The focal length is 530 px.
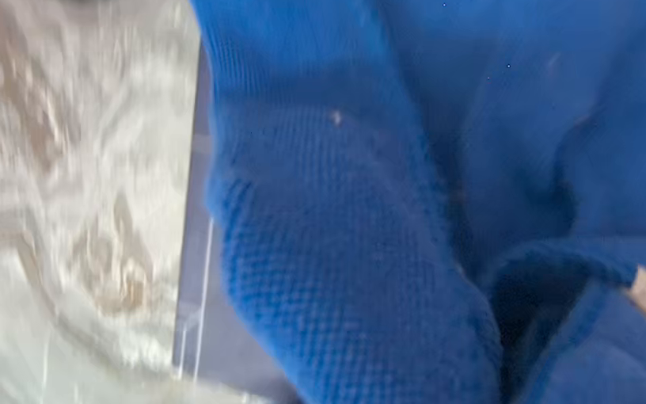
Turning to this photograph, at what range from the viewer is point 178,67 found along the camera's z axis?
0.231 meters

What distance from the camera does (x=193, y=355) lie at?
0.758ft

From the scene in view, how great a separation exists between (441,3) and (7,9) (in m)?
0.234

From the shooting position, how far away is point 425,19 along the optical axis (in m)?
0.149

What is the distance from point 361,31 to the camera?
0.145 meters

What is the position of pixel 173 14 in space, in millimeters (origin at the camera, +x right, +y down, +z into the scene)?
(-56, -70, 232)

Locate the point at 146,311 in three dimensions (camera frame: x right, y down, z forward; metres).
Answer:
(-0.069, 0.042, 0.246)

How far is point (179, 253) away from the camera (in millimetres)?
234

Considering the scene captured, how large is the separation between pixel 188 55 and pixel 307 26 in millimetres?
94

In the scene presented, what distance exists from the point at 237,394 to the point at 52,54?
168mm

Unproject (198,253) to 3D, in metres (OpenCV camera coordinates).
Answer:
(-0.046, 0.018, 0.228)

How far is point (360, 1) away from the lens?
0.148 meters

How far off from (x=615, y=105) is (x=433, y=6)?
2.25 inches

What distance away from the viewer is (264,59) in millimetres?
148

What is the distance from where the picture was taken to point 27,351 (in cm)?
29.4

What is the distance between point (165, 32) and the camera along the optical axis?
0.235m

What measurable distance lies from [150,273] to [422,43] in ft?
0.500
